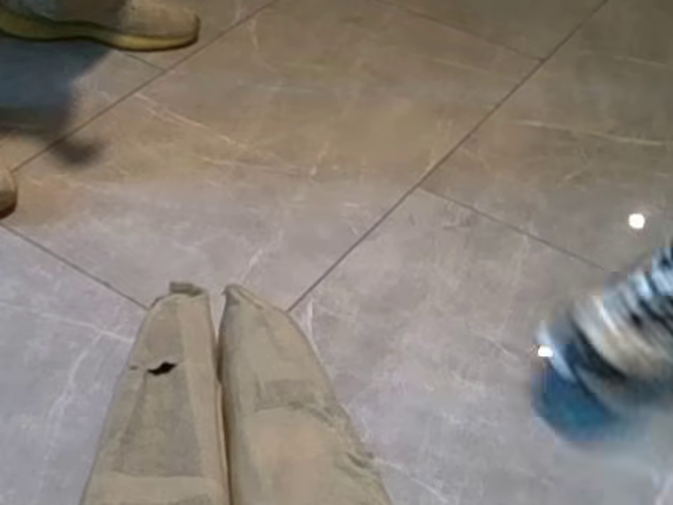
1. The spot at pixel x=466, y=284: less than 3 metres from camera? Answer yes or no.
Yes.
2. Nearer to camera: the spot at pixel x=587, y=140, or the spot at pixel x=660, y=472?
The spot at pixel x=660, y=472.
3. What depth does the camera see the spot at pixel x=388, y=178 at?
1.35 metres.
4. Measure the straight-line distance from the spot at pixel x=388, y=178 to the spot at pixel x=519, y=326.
0.29 metres.
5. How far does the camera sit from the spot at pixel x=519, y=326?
1.16 metres.
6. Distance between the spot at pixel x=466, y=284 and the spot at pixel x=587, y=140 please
0.39 metres.
